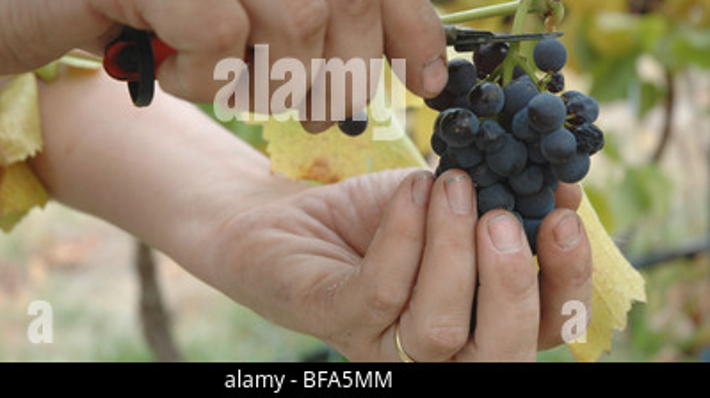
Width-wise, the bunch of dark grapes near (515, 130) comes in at 55 millimeters.
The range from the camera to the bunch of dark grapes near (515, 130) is 393 millimeters.
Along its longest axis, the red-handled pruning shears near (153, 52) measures 132 millimeters.
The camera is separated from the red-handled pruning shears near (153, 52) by 369 millimeters.
